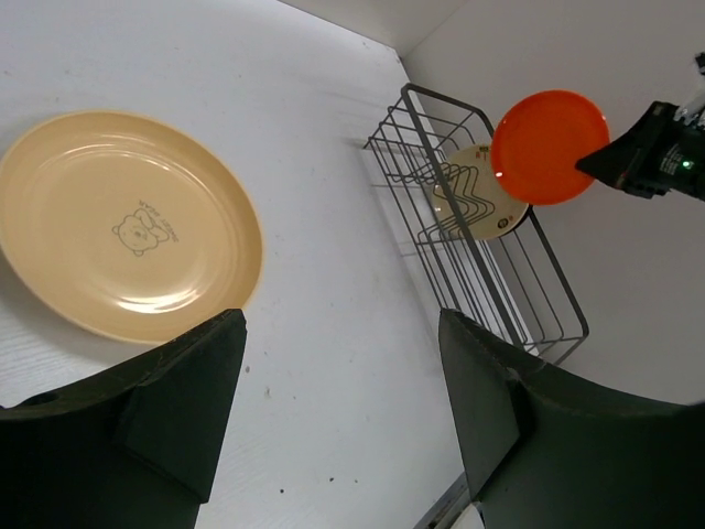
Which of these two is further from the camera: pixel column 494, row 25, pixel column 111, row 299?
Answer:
Pixel column 494, row 25.
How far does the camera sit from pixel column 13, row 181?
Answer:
28 centimeters.
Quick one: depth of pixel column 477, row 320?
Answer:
67 centimeters.
